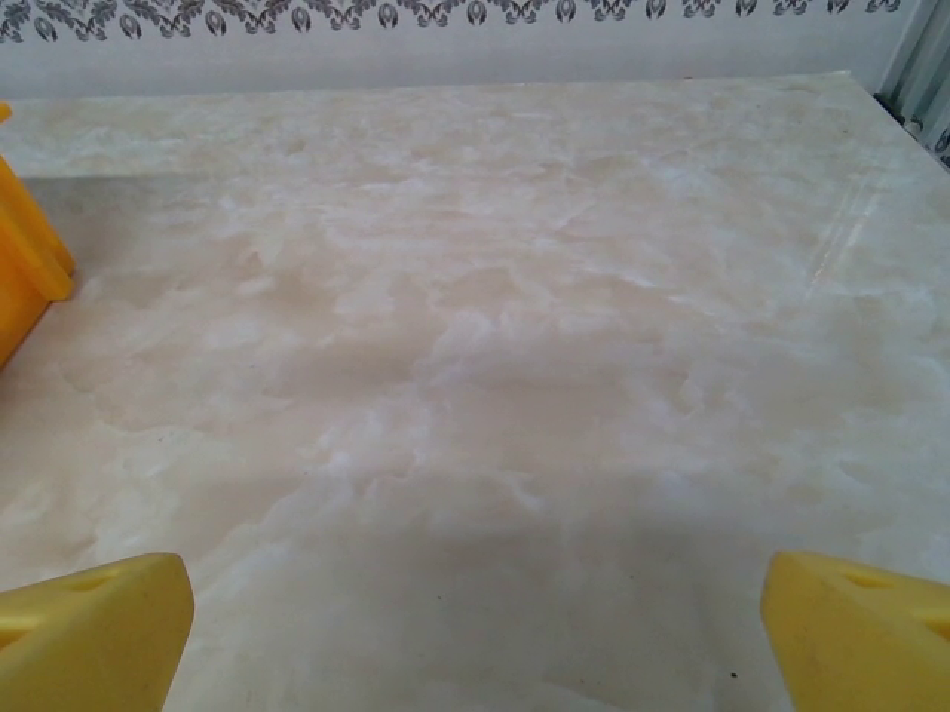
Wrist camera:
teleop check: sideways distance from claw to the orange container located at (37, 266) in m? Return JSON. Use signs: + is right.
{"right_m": -0.186}
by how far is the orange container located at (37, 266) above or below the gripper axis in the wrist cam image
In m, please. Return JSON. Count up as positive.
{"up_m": 0.002}
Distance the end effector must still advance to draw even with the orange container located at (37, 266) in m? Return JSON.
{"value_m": 0.172}
